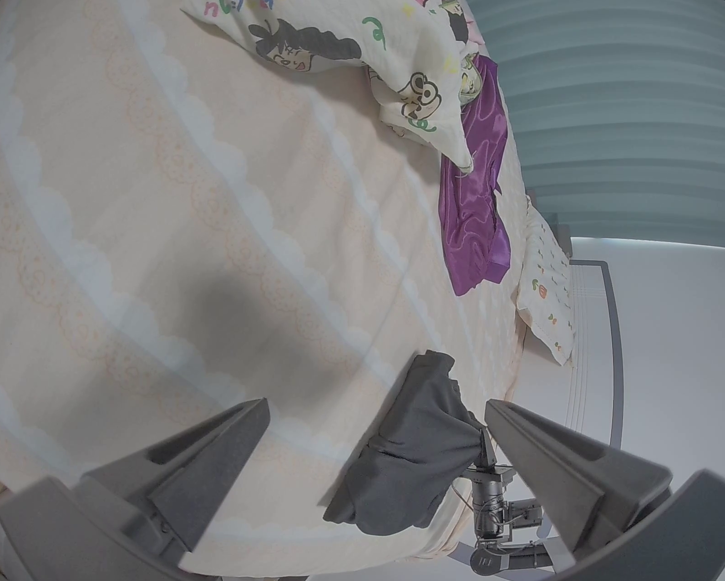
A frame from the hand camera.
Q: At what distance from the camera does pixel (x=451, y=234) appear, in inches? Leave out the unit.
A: 10.5
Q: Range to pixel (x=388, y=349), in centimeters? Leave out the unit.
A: 20.2
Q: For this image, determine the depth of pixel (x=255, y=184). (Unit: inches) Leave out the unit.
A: 4.4
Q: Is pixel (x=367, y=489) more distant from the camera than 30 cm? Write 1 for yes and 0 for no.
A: 0
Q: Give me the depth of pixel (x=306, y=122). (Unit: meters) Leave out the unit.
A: 0.127
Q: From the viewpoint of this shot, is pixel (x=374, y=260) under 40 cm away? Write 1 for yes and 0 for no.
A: 1
